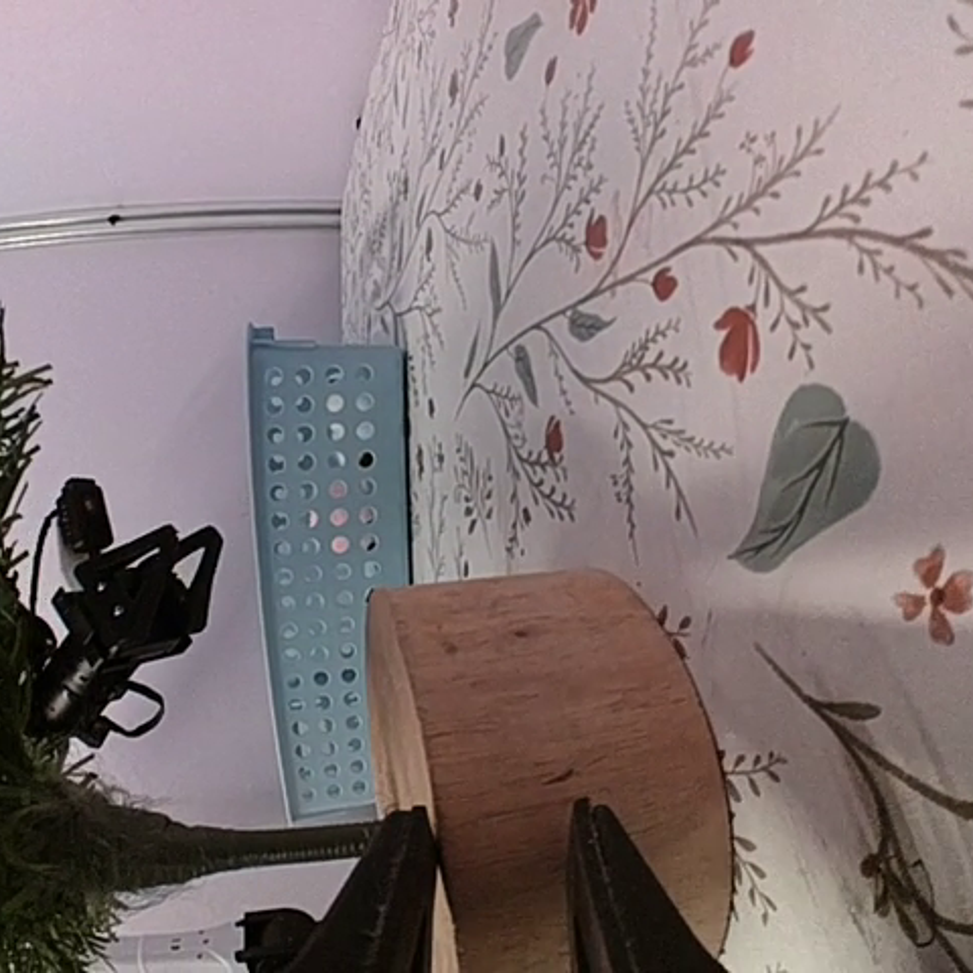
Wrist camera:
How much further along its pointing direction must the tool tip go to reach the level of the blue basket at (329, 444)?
About 262 millimeters.

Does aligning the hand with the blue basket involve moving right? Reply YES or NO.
NO

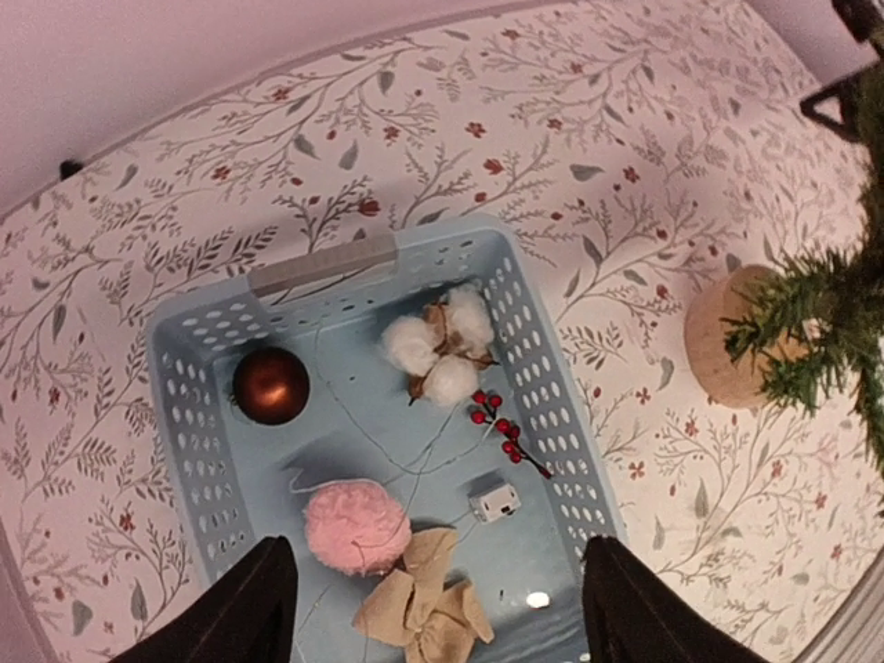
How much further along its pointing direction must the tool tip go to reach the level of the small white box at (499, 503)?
About 139 millimeters.

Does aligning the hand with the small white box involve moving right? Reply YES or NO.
YES

